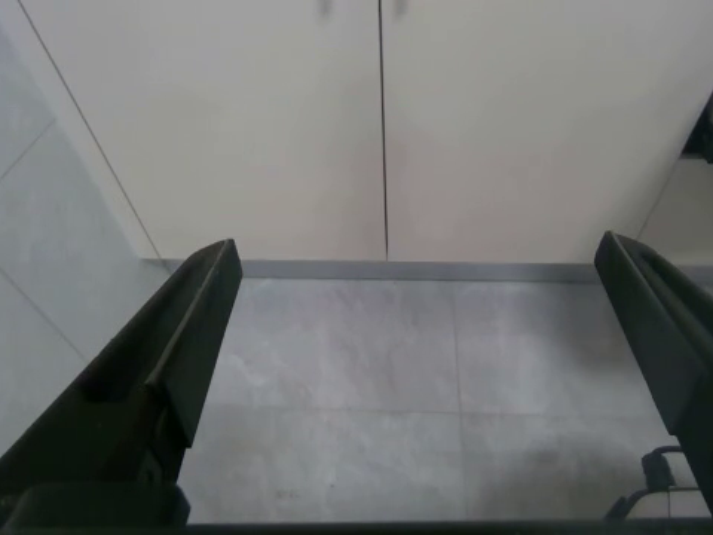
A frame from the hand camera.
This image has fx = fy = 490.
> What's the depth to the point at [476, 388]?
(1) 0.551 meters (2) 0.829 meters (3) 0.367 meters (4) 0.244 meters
2
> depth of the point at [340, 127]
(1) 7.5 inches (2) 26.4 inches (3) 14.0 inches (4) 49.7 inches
2
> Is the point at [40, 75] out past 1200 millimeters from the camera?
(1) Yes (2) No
2
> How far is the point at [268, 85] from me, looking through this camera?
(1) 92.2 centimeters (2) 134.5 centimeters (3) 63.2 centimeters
3
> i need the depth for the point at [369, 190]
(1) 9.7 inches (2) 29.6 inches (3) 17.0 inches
2
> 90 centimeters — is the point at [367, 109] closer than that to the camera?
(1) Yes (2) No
1
